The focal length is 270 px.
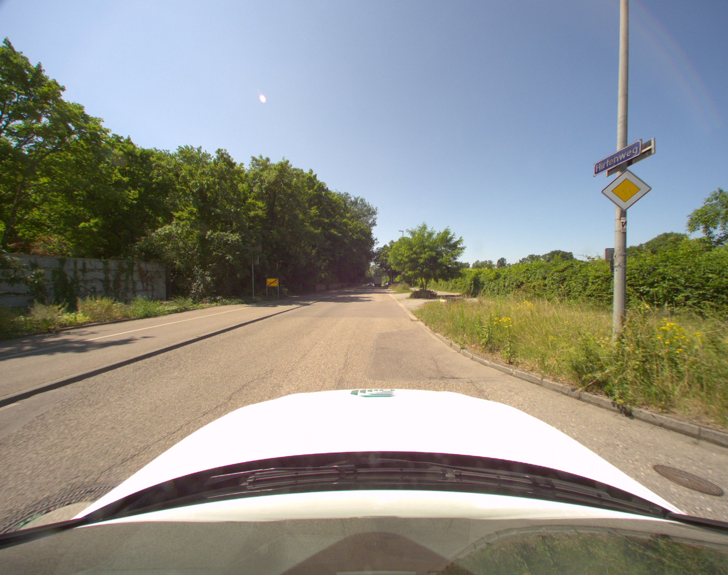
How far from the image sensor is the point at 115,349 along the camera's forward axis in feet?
18.5

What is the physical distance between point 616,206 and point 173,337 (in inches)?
373

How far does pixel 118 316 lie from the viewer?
32.7 ft

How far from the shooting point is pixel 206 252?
18882 mm

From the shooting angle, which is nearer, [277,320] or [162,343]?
[162,343]

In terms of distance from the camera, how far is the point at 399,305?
63.9 ft

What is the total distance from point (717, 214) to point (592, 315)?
28.2 feet

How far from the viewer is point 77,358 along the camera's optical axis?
4.93 metres

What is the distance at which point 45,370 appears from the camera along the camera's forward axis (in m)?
4.26

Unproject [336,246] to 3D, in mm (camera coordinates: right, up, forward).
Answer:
(-4775, 5739, 39850)

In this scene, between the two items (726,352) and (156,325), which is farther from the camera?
(156,325)

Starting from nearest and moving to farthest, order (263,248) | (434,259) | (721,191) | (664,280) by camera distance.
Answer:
(664,280) → (721,191) → (434,259) → (263,248)

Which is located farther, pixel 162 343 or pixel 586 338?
pixel 162 343

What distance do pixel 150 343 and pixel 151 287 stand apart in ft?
45.3

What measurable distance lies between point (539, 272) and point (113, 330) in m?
17.9

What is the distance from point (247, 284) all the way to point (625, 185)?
978 inches

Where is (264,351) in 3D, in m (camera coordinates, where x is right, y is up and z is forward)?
(-2.24, -1.39, 5.87)

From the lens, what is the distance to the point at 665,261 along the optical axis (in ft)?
27.7

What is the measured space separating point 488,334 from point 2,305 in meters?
13.0

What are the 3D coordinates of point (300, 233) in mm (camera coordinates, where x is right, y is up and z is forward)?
(-6209, 4688, 24528)

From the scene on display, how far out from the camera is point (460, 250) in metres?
23.6

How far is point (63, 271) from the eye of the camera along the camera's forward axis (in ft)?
42.7

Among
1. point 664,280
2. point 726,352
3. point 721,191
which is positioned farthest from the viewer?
point 721,191
